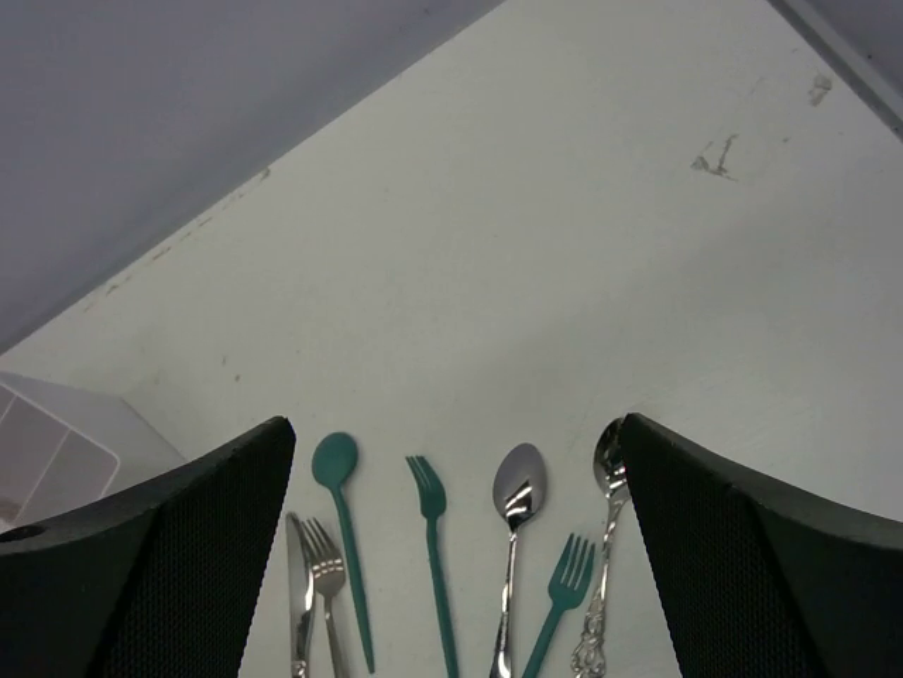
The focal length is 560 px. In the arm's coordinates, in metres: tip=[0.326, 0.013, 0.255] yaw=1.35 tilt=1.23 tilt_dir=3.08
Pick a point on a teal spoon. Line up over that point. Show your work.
Teal spoon: pixel (333, 462)
Where the gripper would land: (617, 480)
Error right in the image ≈ -0.217 m
Error up in the image ≈ 0.022 m
Image right, in the arm's axes = (cos(yaw), sin(yaw)) = (cos(1.35), sin(1.35)) = (0.219, 0.976)
Image up, in the arm's axes = (-sin(yaw), cos(yaw)) = (-0.976, 0.219)
Move = error right × image right + error up × image up = -0.217 × (0.219, 0.976) + 0.022 × (-0.976, 0.219) = (-0.069, -0.207) m
New position = tip + move = (0.326, 0.013) + (-0.069, -0.207) = (0.257, -0.194) m
Distance to move = √((-0.069)² + (-0.207)²) = 0.218 m
Lined up before moving (within 0.02 m)? 0.218 ≥ 0.02, so no
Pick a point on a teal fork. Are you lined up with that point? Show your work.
Teal fork: pixel (431, 490)
Where the gripper would land: (617, 480)
Error right in the image ≈ -0.131 m
Error up in the image ≈ -0.003 m
Image right, in the arm's axes = (cos(yaw), sin(yaw)) = (cos(1.35), sin(1.35)) = (0.219, 0.976)
Image up, in the arm's axes = (-sin(yaw), cos(yaw)) = (-0.976, 0.219)
Move = error right × image right + error up × image up = -0.131 × (0.219, 0.976) + (-0.003) × (-0.976, 0.219) = (-0.026, -0.129) m
New position = tip + move = (0.326, 0.013) + (-0.026, -0.129) = (0.300, -0.116) m
Distance to move = √((-0.026)² + (-0.129)²) = 0.132 m
Lined up (within 0.02 m)? 0.132 ≥ 0.02, so no
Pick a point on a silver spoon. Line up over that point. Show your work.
Silver spoon: pixel (518, 488)
Where the gripper would land: (617, 480)
Error right in the image ≈ -0.066 m
Error up in the image ≈ -0.003 m
Image right, in the arm's axes = (cos(yaw), sin(yaw)) = (cos(1.35), sin(1.35)) = (0.219, 0.976)
Image up, in the arm's axes = (-sin(yaw), cos(yaw)) = (-0.976, 0.219)
Move = error right × image right + error up × image up = -0.066 × (0.219, 0.976) + (-0.003) × (-0.976, 0.219) = (-0.012, -0.065) m
New position = tip + move = (0.326, 0.013) + (-0.012, -0.065) = (0.314, -0.052) m
Distance to move = √((-0.012)² + (-0.065)²) = 0.066 m
Lined up before moving (within 0.02 m)? 0.066 ≥ 0.02, so no
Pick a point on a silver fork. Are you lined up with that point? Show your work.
Silver fork: pixel (320, 551)
Where the gripper would land: (617, 480)
Error right in the image ≈ -0.228 m
Error up in the image ≈ -0.046 m
Image right, in the arm's axes = (cos(yaw), sin(yaw)) = (cos(1.35), sin(1.35)) = (0.219, 0.976)
Image up, in the arm's axes = (-sin(yaw), cos(yaw)) = (-0.976, 0.219)
Move = error right × image right + error up × image up = -0.228 × (0.219, 0.976) + (-0.046) × (-0.976, 0.219) = (-0.005, -0.233) m
New position = tip + move = (0.326, 0.013) + (-0.005, -0.233) = (0.321, -0.220) m
Distance to move = √((-0.005)² + (-0.233)²) = 0.233 m
Lined up (within 0.02 m)? 0.233 ≥ 0.02, so no
